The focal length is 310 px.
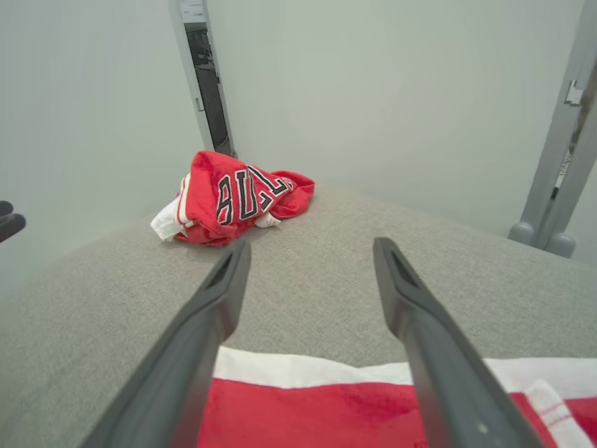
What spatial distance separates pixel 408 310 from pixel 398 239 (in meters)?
0.290

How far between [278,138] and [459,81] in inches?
22.01

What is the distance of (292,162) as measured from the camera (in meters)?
0.993

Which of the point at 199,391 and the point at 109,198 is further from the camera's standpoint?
the point at 109,198

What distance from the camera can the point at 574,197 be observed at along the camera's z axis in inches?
20.30

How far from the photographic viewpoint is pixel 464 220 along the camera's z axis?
26.36 inches

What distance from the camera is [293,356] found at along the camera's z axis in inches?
9.07

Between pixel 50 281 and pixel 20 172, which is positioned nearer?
pixel 50 281

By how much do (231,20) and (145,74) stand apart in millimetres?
339

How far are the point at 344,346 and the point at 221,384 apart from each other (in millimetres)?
95

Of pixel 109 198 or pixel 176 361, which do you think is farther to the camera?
pixel 109 198

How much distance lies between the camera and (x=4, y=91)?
60.3 centimetres

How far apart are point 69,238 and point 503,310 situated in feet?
2.990

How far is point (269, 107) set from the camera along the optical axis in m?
0.961

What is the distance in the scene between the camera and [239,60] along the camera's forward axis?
0.968 meters

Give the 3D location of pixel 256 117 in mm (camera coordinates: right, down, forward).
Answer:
(-138, -355, 1022)

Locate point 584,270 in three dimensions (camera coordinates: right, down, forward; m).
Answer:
(0.285, 0.047, 0.295)

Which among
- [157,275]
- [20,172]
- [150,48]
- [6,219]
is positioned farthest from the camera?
[150,48]

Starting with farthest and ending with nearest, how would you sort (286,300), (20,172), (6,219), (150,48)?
1. (150,48)
2. (20,172)
3. (286,300)
4. (6,219)

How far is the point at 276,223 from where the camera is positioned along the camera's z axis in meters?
0.394

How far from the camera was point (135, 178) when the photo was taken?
0.828 meters

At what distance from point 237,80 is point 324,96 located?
37.3 centimetres

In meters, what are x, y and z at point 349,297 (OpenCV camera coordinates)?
(0.047, 0.068, 0.284)
